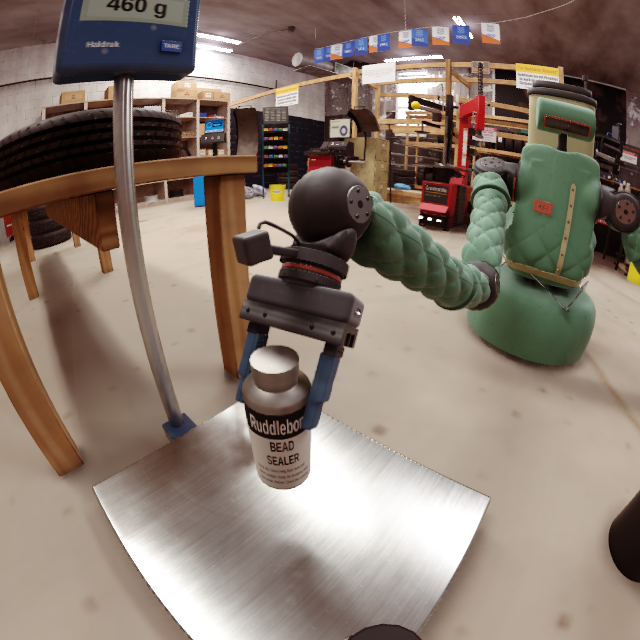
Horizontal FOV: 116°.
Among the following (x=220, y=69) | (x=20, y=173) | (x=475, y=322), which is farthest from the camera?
(x=220, y=69)

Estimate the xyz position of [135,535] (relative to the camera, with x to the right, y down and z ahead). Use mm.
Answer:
(-273, 318, 334)

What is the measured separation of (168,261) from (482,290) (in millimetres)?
1853

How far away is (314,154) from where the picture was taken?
4083mm

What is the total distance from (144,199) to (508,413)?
7.675m

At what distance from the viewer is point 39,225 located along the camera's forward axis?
2.522 metres

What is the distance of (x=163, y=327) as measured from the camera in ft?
3.514

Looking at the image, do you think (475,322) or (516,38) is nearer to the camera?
(475,322)

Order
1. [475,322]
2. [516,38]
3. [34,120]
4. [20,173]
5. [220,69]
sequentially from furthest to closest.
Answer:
[220,69], [516,38], [34,120], [475,322], [20,173]

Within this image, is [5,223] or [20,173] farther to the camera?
[5,223]

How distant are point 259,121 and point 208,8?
13.575 feet

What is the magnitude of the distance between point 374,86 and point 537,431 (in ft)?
20.880

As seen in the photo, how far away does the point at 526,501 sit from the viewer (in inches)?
18.06

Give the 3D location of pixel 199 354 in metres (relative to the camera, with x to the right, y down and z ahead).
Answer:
(-0.372, 0.107, 0.924)

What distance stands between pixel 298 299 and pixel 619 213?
3.411 feet

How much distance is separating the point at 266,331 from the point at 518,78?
16.212 ft

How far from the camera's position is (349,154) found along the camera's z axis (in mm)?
4324

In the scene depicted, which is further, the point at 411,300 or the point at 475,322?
the point at 411,300

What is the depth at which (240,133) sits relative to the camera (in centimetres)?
510.6

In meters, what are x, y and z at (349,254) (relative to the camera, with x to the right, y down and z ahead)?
(0.029, -0.063, 0.300)

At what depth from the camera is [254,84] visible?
23.178ft

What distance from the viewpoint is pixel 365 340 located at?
1.024 m

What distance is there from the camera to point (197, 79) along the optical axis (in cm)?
578.7
